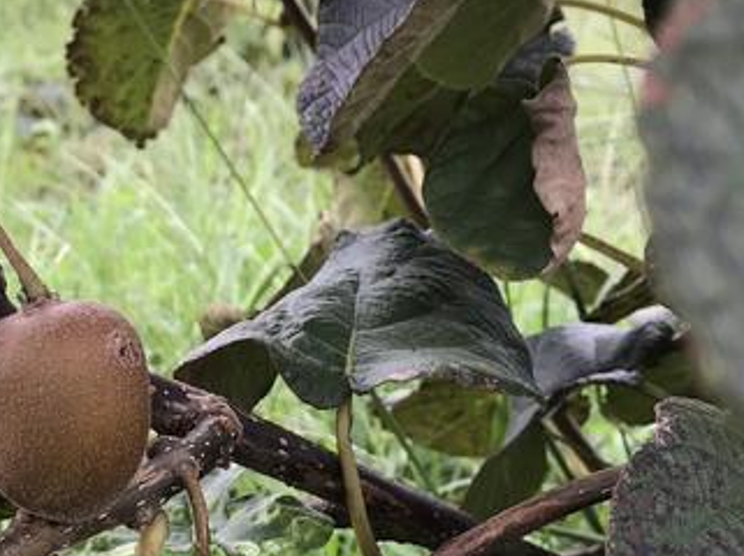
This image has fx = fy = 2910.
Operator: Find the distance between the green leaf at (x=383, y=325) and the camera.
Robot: Depth: 807 millimeters.
